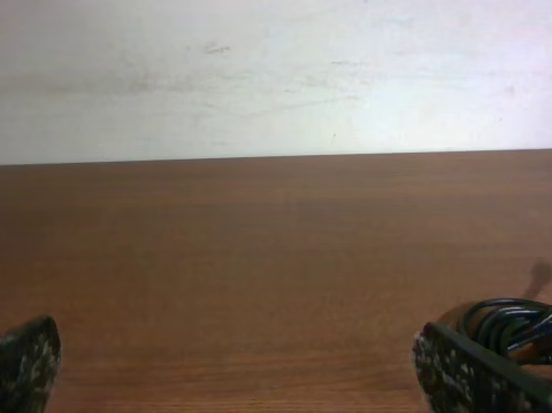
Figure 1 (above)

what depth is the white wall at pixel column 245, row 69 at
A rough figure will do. About 0.56 meters.
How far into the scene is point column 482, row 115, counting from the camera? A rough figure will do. About 0.62 meters.
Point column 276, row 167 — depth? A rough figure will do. About 0.59 meters.
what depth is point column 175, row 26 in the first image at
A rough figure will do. About 0.52 meters.
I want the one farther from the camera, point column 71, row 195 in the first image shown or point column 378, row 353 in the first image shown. Point column 71, row 195 in the first image shown.
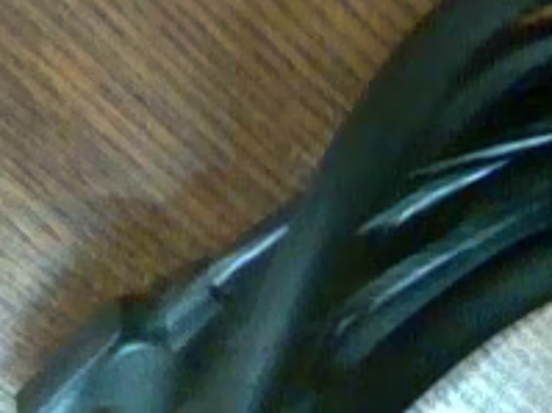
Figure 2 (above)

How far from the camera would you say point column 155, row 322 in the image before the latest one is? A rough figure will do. About 0.32 meters.
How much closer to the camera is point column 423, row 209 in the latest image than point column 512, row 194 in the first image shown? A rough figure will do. 0.42 meters.
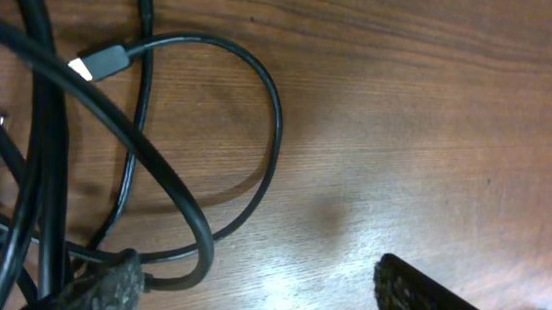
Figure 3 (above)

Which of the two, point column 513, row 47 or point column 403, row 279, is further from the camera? Point column 513, row 47.
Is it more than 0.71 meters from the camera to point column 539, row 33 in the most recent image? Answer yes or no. No.
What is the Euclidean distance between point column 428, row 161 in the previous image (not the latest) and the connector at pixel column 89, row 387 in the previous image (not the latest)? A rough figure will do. About 0.05 meters.
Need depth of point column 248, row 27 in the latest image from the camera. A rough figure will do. About 0.19 meters.
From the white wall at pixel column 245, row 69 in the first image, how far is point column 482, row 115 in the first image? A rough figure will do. About 0.38 meters.
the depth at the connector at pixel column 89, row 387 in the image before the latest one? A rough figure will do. About 0.11 meters.
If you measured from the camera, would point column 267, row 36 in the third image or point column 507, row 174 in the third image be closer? Point column 267, row 36 in the third image.
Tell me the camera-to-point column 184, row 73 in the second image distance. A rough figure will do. About 0.10 meters.
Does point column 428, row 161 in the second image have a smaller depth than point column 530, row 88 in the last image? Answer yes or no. Yes.
